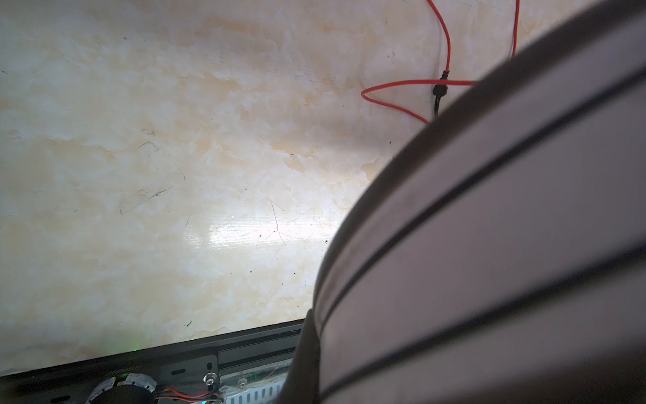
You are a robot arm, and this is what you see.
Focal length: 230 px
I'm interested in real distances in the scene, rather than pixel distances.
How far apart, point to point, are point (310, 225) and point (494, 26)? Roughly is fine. 38 centimeters or so.
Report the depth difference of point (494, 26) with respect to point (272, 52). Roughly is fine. That's about 8 centimeters.
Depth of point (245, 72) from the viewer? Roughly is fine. I'd say 23 centimeters.
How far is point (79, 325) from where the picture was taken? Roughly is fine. I'd estimate 26 centimeters.
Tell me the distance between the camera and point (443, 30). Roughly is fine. Maybe 29 centimeters.
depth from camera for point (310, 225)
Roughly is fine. Maybe 31 centimeters.
